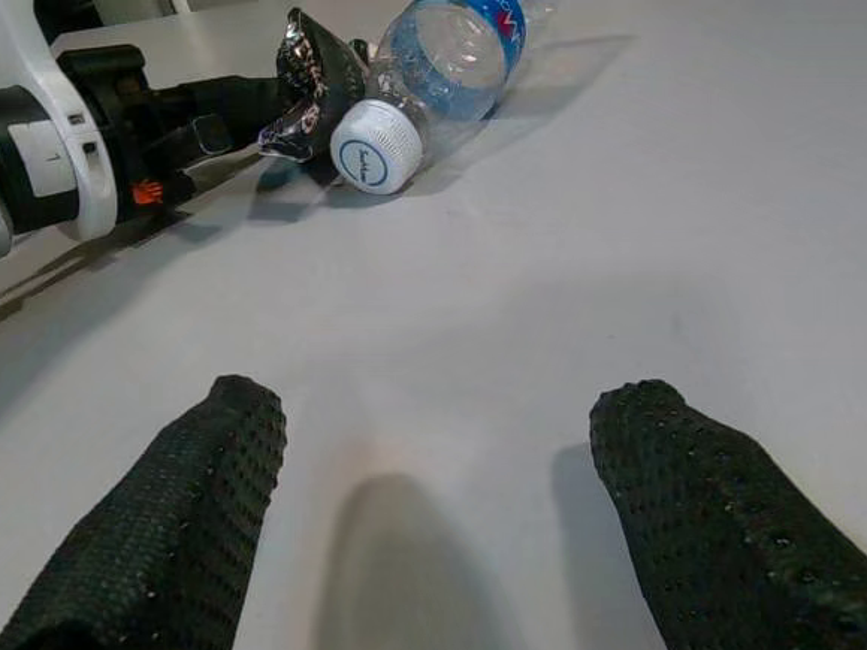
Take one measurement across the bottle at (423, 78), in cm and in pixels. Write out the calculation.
Actual size ≈ 4.9 cm
Endpoints: (377, 52), (485, 114)
Size in the image = √((485 − 377)² + (114 − 52)²) = 125 px
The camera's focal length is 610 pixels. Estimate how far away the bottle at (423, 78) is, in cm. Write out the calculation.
Distance from the camera = focal length × actual size ÷ size in the image = 610 × 4.9 ÷ 125 = 23.9 cm
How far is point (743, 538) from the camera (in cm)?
6.3
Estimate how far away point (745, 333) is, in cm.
14.1
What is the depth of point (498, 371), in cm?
15.2
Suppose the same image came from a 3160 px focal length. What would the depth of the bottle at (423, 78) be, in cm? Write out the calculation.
Distance from the camera = focal length × actual size ÷ size in the image = 3160 × 4.9 ÷ 125 = 123.9 cm
